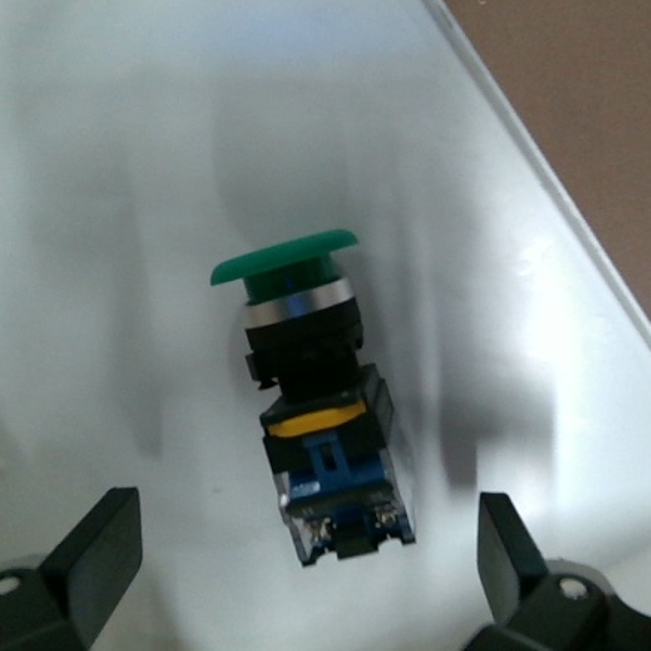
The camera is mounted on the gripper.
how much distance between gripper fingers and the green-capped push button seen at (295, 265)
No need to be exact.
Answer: roughly 3 in
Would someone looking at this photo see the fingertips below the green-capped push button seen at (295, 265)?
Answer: yes
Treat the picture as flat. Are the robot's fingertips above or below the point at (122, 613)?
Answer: above
